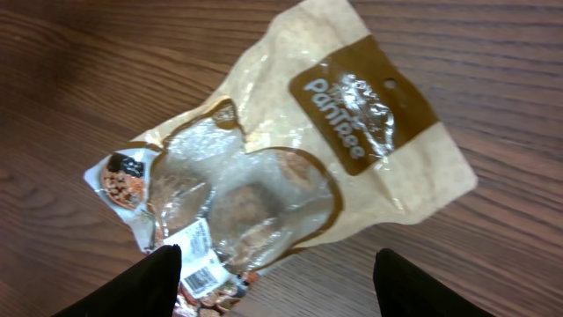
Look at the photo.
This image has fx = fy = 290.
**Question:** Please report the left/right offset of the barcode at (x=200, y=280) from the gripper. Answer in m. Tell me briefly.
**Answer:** That's 0.056 metres left.

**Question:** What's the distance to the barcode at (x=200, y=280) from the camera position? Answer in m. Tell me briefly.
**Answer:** Maybe 0.202 metres.

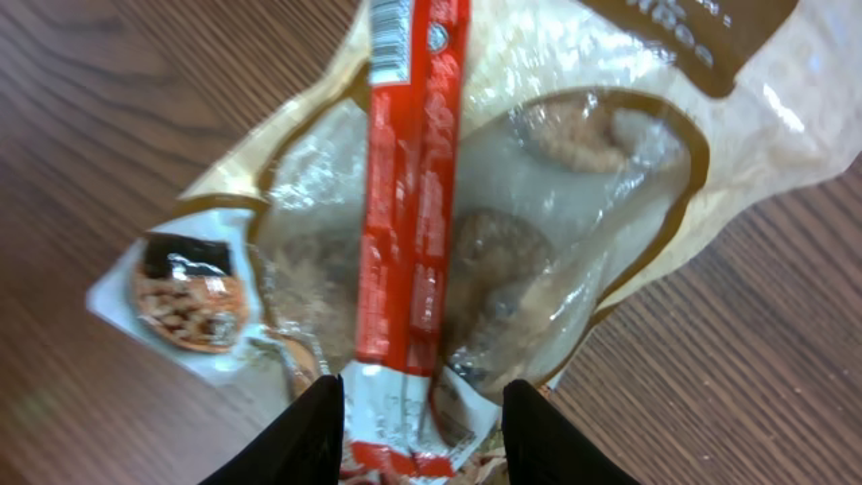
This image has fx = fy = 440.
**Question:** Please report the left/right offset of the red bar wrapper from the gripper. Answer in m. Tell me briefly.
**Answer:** That's 0.007 metres left.

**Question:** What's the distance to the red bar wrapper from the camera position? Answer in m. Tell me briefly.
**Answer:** Maybe 0.111 metres.

